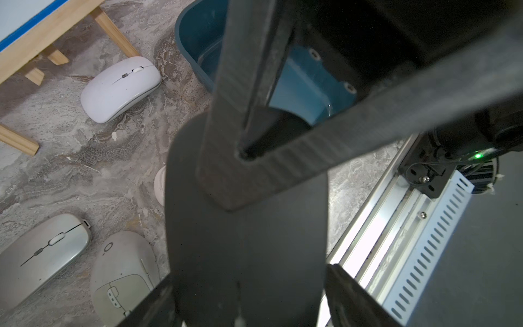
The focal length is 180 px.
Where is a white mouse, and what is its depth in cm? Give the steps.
Position in the image: (131, 78)
Opposite edges: (106, 69), (132, 105)
Apparent size = sqrt((132 - 106)^2 + (105 - 69)^2) = 44 px
Real size: about 5.6 cm
Depth = focal length * real size / apparent size = 180 * 5.6 / 44 = 22.9 cm
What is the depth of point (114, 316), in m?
0.20
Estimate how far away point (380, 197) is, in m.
0.28
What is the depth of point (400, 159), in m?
0.30
